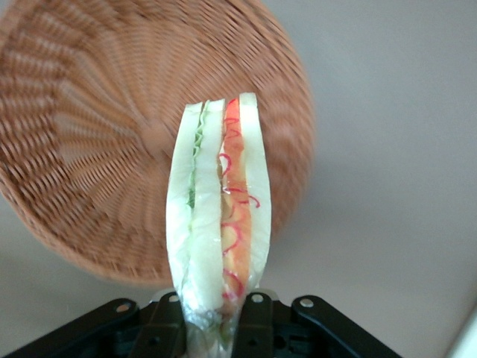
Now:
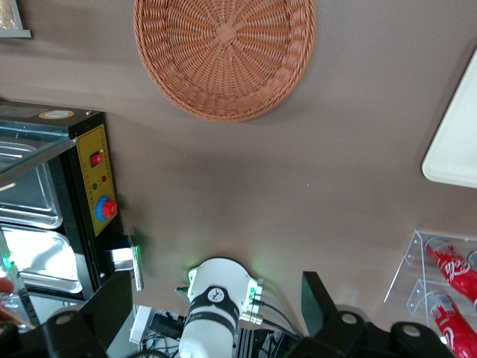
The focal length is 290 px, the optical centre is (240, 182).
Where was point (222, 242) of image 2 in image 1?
out of view
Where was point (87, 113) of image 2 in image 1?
out of view
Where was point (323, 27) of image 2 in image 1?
[317, 153]
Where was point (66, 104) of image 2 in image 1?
out of view
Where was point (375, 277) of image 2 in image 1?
out of view
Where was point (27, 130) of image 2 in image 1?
out of view
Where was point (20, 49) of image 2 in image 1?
out of view
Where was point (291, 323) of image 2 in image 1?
out of view
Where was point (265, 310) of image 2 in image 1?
out of view
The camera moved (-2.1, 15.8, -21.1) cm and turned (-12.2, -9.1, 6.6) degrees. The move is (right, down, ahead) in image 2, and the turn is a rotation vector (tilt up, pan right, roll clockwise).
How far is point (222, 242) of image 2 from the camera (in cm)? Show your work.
In image 1: out of view, so can't triangulate
Depth by eye ≈ 73.3 cm
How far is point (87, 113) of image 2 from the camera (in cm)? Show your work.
In image 1: out of view, so can't triangulate
Depth by eye ≈ 58.0 cm
